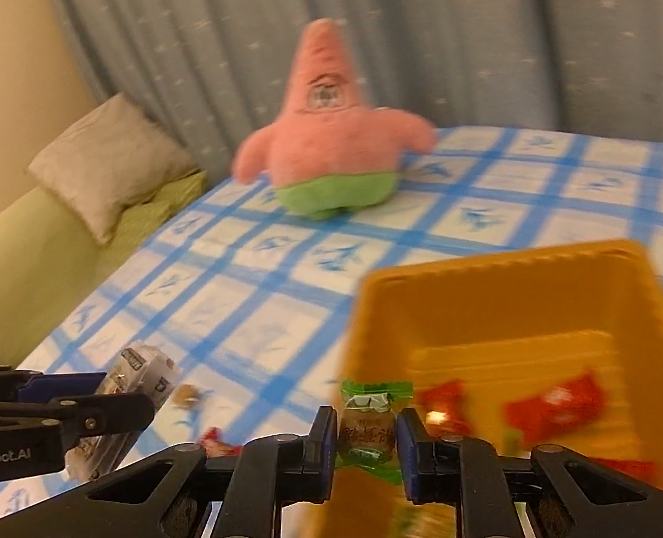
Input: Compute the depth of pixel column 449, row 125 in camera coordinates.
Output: 83.9 cm
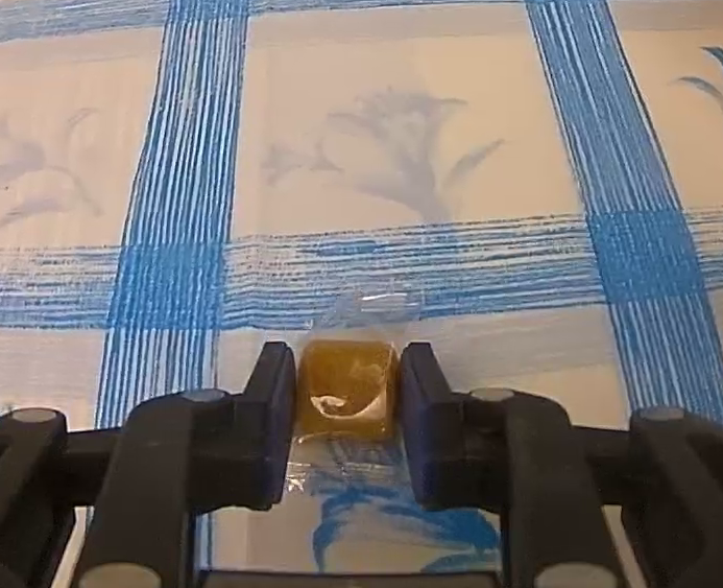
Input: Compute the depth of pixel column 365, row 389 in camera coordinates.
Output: 15.0 cm
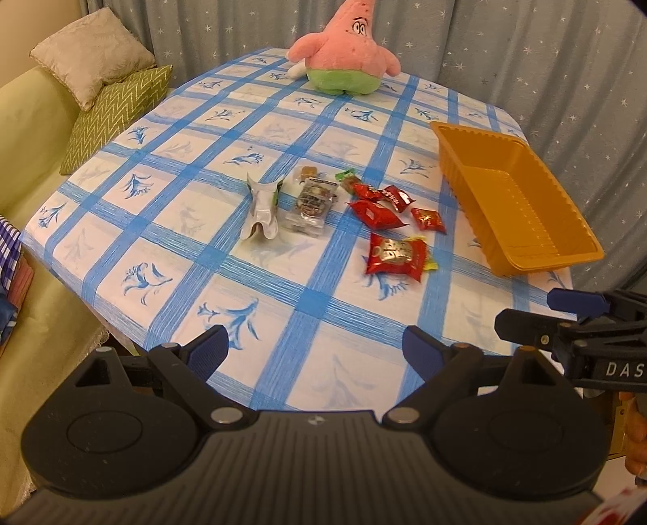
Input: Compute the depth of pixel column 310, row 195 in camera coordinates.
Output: 35.0 cm
